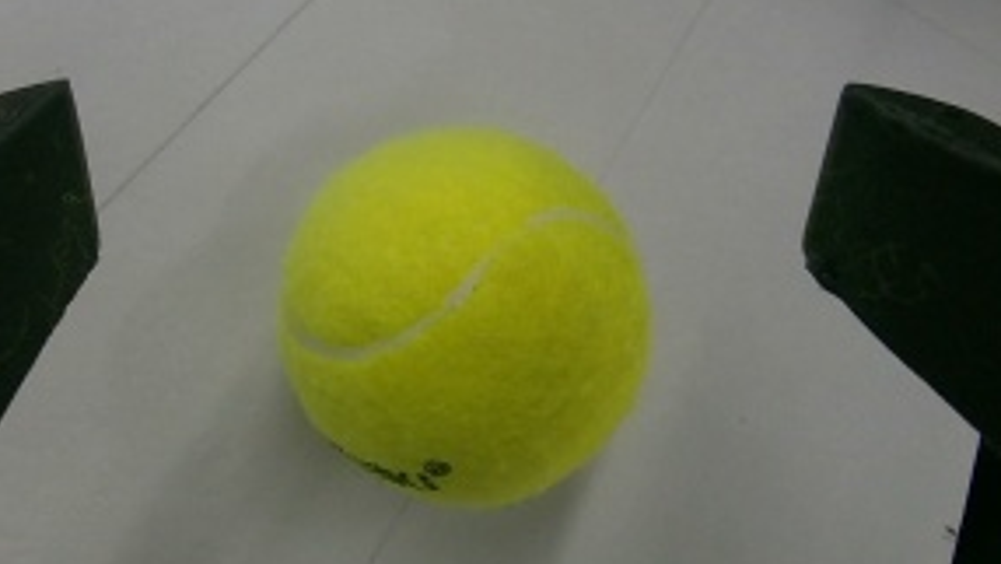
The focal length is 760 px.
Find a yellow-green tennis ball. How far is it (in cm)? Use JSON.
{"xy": [467, 317], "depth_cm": 11.1}
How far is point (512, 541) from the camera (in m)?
0.156
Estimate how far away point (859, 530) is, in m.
0.169
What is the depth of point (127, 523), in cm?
14.4
